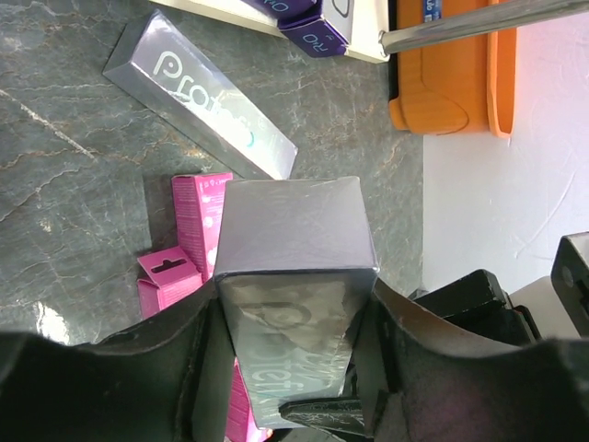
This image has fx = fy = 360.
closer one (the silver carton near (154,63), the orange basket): silver carton
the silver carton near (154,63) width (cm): 5
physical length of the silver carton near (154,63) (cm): 17
